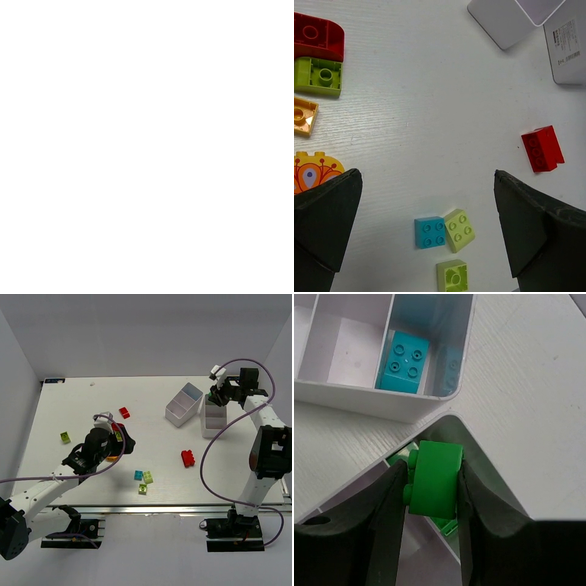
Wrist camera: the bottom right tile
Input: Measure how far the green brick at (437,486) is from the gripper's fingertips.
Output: 2.0 centimetres.
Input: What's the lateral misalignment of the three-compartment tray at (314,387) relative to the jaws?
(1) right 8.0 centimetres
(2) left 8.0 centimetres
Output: 2
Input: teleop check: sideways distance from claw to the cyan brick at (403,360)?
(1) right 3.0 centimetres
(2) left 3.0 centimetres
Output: 2
